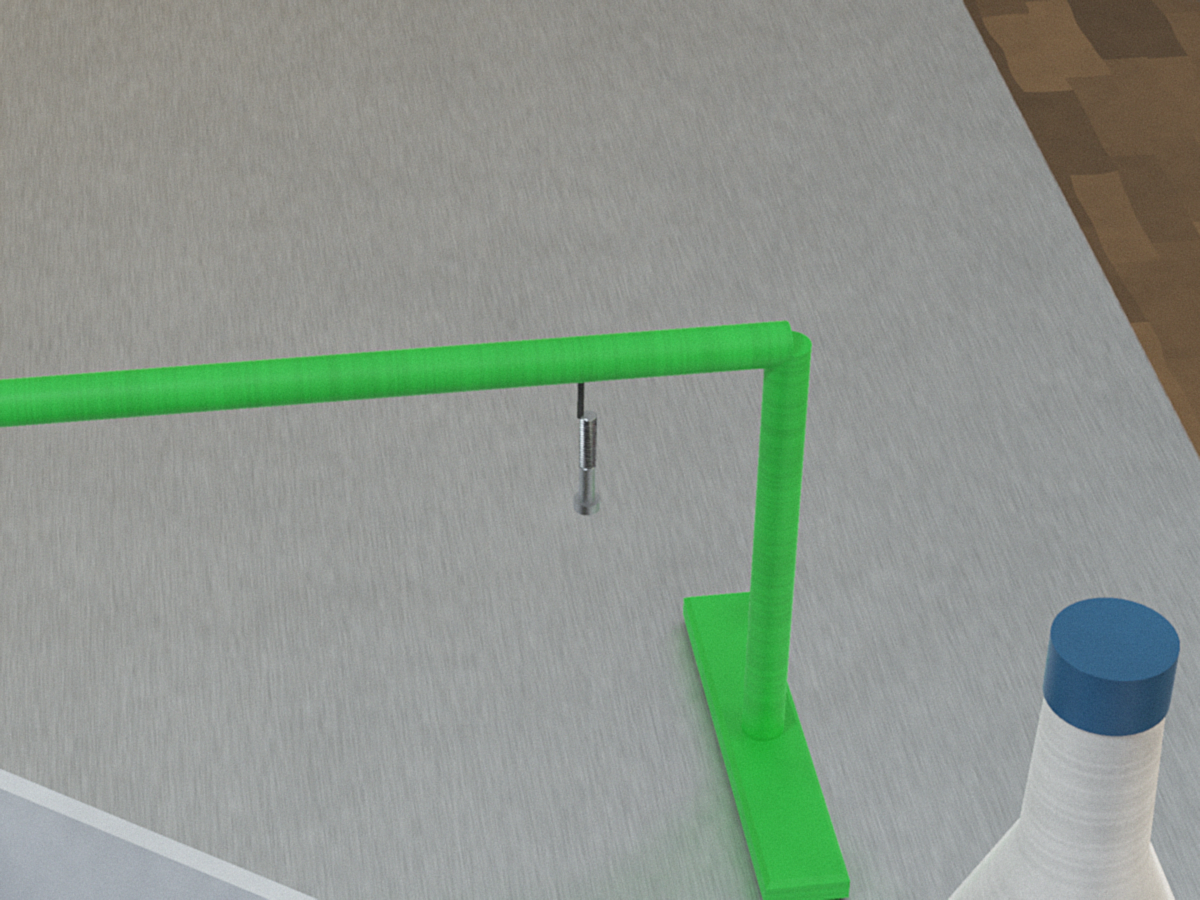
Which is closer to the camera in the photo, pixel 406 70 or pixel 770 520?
pixel 770 520

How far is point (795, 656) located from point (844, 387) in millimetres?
182

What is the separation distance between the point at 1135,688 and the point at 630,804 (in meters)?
0.419

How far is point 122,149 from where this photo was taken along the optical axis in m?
1.434

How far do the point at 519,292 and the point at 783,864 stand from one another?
0.389 metres

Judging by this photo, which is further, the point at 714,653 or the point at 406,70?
the point at 406,70

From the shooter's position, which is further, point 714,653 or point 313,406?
point 313,406

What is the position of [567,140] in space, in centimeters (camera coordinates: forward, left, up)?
(144.8, 1.6, 15.2)

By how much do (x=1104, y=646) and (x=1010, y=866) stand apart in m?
0.071

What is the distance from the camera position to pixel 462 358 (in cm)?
96.6

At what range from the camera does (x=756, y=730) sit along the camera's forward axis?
3.548ft

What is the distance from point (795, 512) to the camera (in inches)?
40.30

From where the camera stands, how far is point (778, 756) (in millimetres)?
1078

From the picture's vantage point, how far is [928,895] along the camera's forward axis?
1039 millimetres

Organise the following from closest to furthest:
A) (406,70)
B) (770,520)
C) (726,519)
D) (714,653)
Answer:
(770,520)
(714,653)
(726,519)
(406,70)

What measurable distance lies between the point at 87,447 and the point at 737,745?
12.91 inches

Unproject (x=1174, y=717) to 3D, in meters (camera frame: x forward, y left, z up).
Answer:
(1.117, -0.217, -0.101)

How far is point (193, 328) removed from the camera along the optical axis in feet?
4.306

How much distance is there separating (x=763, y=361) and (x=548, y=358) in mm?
72

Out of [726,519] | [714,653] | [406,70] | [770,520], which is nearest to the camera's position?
[770,520]

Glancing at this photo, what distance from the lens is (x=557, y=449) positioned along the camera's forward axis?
1.245 metres

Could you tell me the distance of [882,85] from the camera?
149.7cm

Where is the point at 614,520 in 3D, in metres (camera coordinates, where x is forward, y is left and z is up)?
(1.207, -0.006, -0.029)
